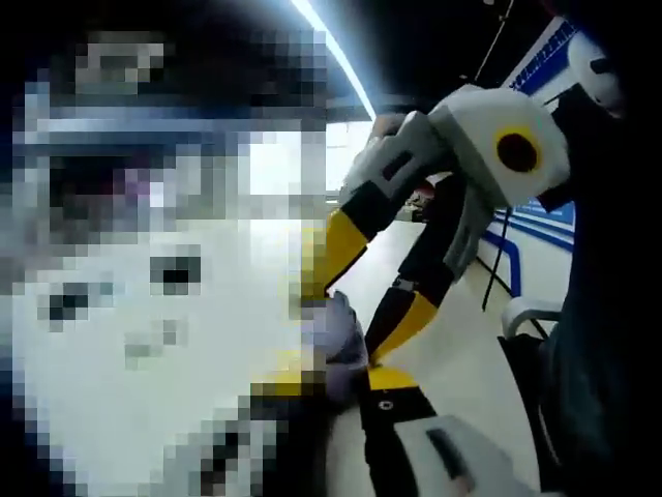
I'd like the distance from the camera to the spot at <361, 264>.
roughly 31.6cm

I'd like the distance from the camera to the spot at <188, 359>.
roughly 11.2cm

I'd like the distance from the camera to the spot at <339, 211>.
roughly 9.8cm

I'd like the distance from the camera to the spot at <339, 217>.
roughly 9.7cm

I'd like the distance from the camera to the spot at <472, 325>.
roughly 15.8cm

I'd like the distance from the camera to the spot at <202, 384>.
roughly 9.5cm

